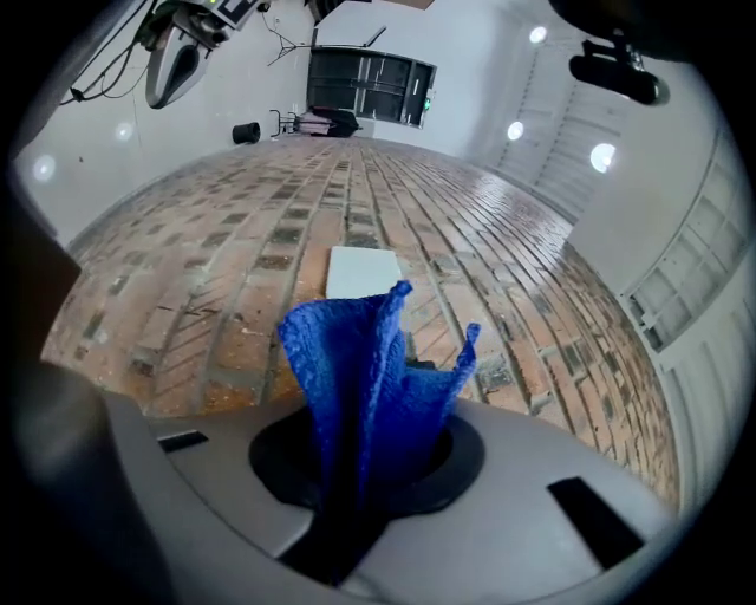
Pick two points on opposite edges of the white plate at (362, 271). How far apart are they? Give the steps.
True size ≈ 8.9 cm
Opposite edges: (327, 272), (401, 272)
Apparent size = 401 − 327 = 74 px
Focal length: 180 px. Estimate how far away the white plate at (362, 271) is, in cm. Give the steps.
Distance from the camera = focal length × true size / apparent size = 180 × 8.9 / 74 = 21.6 cm
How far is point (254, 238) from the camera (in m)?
0.237
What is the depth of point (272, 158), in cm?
66.1
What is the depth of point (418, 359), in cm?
15.8
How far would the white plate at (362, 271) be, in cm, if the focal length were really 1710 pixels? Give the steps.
Distance from the camera = focal length × true size / apparent size = 1710 × 8.9 / 74 = 205.7 cm
